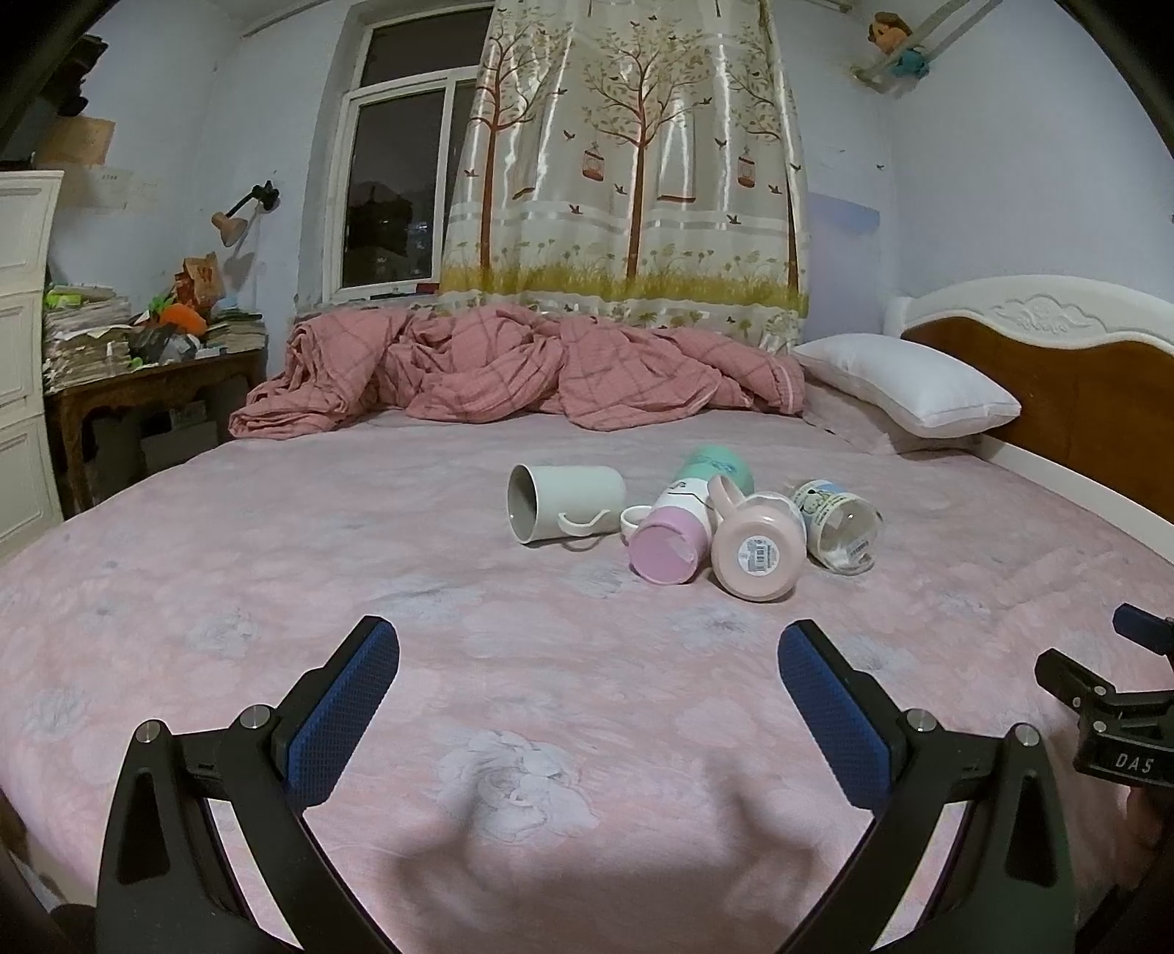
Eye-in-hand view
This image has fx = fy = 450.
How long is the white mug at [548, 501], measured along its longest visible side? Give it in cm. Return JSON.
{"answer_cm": 12.8}
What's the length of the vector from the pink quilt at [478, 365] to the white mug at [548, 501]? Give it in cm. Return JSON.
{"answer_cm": 74.4}
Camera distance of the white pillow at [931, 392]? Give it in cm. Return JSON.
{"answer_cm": 76.1}
